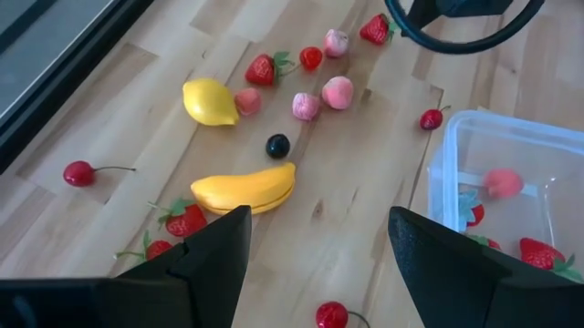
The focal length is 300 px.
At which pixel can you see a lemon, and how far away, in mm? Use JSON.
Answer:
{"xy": [210, 101], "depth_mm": 274}

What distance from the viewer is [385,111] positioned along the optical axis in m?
0.33

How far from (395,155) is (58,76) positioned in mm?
348

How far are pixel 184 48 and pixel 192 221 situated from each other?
0.663 feet

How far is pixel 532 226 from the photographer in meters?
0.30

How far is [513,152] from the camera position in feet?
0.96

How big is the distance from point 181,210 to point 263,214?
0.243 ft

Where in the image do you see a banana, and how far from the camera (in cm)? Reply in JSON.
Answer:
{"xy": [244, 189], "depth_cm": 25.4}

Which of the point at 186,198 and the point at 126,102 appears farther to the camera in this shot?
the point at 126,102

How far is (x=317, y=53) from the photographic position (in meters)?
0.33

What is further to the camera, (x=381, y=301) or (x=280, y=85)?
(x=280, y=85)

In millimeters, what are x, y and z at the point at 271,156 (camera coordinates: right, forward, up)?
(-23, 290, 10)

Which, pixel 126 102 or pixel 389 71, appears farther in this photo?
pixel 389 71

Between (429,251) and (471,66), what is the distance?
37.2cm

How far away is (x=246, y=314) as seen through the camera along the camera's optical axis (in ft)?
0.82

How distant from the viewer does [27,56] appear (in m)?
1.28

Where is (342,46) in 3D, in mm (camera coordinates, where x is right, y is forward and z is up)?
(54, 330, 135)

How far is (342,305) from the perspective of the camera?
24.8 centimetres

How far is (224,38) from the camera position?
342 millimetres

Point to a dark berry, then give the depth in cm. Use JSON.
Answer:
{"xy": [277, 145], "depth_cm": 28.4}
